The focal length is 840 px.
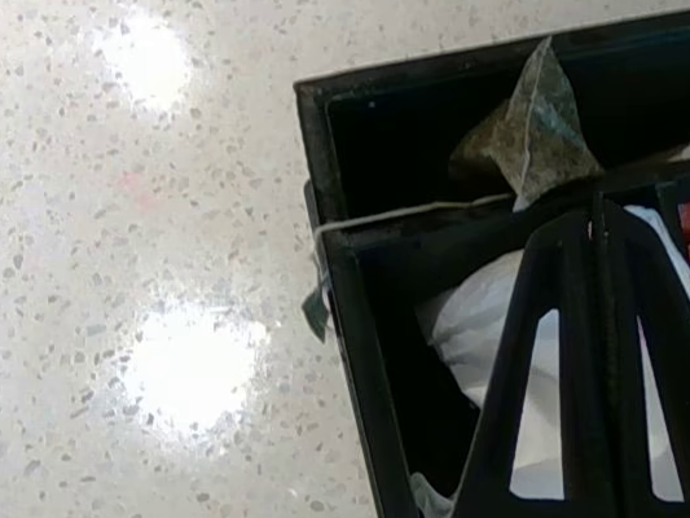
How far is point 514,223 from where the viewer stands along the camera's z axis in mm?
198

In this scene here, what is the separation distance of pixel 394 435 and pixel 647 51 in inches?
4.54

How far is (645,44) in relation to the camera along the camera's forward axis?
0.659 feet

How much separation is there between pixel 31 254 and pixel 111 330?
39mm

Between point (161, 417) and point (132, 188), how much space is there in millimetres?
80

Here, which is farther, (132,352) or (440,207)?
(132,352)

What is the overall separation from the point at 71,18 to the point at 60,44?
0.01 m

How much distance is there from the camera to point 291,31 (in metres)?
0.33

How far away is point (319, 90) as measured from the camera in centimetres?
20.5

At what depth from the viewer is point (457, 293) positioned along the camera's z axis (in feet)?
0.70

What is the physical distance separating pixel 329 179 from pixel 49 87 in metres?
0.16

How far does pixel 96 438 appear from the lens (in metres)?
0.28

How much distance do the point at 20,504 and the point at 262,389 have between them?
0.08m

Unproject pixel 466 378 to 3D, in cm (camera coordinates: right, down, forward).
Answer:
(3.2, 3.0, 21.1)

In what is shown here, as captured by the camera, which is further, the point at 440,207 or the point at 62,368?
the point at 62,368

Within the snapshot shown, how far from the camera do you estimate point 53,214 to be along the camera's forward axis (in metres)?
0.30

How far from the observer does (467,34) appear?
0.32 meters

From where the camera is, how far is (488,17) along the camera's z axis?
32.1 centimetres

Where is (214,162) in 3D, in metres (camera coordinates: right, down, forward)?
(-0.043, -0.034, 0.307)

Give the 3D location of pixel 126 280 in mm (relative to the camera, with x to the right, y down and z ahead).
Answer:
(-68, 7, 291)
